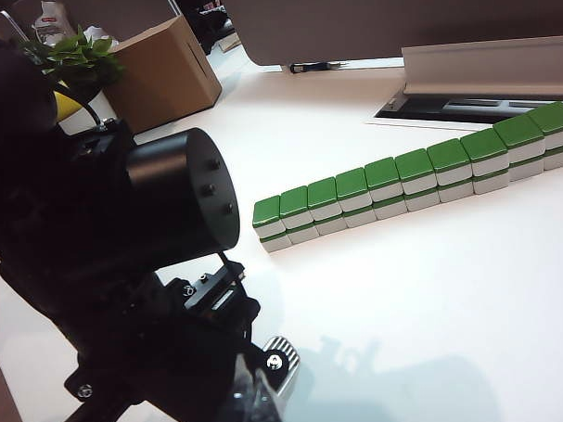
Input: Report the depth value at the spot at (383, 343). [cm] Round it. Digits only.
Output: 34
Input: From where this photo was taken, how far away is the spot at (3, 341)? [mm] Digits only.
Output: 575
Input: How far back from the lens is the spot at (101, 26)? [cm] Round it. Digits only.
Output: 134
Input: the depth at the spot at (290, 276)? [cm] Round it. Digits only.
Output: 44
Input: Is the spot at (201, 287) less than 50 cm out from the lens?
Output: yes
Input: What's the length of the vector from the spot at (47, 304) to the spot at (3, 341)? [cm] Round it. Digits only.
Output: 47
